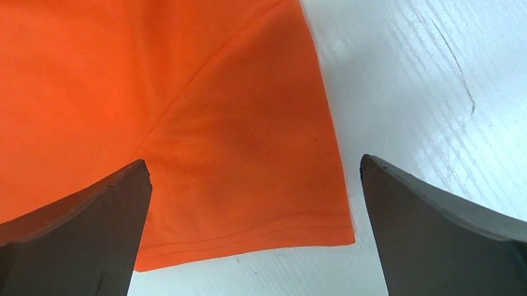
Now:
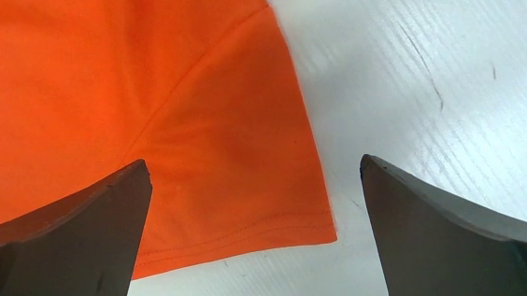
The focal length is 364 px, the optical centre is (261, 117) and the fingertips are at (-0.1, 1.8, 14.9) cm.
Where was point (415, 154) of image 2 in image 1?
[441, 158]
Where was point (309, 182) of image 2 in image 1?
[328, 182]
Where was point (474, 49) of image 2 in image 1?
[512, 49]
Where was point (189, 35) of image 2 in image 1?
[209, 24]
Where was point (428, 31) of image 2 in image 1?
[463, 29]
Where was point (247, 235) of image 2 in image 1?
[261, 232]
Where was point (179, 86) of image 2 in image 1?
[197, 76]
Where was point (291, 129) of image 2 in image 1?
[312, 126]
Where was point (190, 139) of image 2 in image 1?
[206, 132]
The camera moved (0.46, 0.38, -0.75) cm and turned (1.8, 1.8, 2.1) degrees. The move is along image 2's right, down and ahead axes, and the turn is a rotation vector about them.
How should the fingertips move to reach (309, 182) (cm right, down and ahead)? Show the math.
Same point in image 1: (328, 182)
Lens distortion: small
With the camera's turn undone = (328, 182) rotated by (-1.8, -1.8, -2.1) degrees = (319, 191)
Parallax in x = 319 - 309 = 10 px
Pixels from centre = 319 - 261 = 58 px
Depth = (focal length * move right - pixels from centre * move ahead) / parallax = (364 * 0.46 - 58 * (-0.75)) / 10 = (167.44 - (-43.5)) / 10 = 210.94 / 10 = 21.1 cm
Right of the camera = (x - centre x) * depth / focal length = (309 - 261) * 21.1 / 364 = 2.8 cm
Down from the camera = (y - centre y) * depth / focal length = (182 - 117) * 21.1 / 364 = 3.8 cm
Offset = (right, down, depth) - fingertips = (2.8, 3.8, 21.1) - (-0.1, 1.8, 14.9) = (2.9, 2.0, 6.2) cm
Is that point where the fingertips would close? no
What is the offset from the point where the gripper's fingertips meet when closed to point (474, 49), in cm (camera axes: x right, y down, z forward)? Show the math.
Same point in image 1: (512, 49)
Lens distortion: small
With the camera's turn undone = (512, 49) rotated by (-1.8, -1.8, -2.1) degrees = (492, 53)
Parallax in x = 492 - 474 = 18 px
Pixels from centre = 492 - 261 = 231 px
Depth = (focal length * move right - pixels from centre * move ahead) / parallax = (364 * 0.46 - 231 * (-0.75)) / 18 = (167.44 - (-173.25)) / 18 = 340.69 / 18 = 18.9 cm
Right of the camera = (x - centre x) * depth / focal length = (474 - 261) * 18.9 / 364 = 11.1 cm
Down from the camera = (y - centre y) * depth / focal length = (49 - 117) * 18.9 / 364 = -3.5 cm
Offset = (right, down, depth) - fingertips = (11.1, -3.5, 18.9) - (-0.1, 1.8, 14.9) = (11.2, -5.3, 4.0) cm
Is that point where the fingertips would close? no
